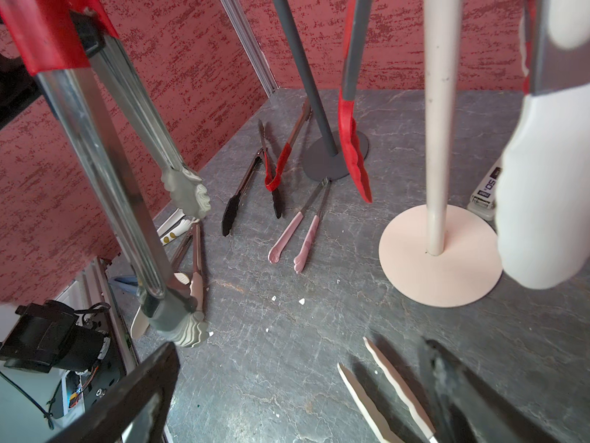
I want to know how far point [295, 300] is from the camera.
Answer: 14.7 inches
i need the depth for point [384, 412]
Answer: 10.3 inches
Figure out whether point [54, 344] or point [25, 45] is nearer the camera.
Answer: point [25, 45]
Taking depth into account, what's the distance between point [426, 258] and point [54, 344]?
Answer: 22.0 inches
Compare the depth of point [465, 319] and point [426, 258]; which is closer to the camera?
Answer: point [465, 319]
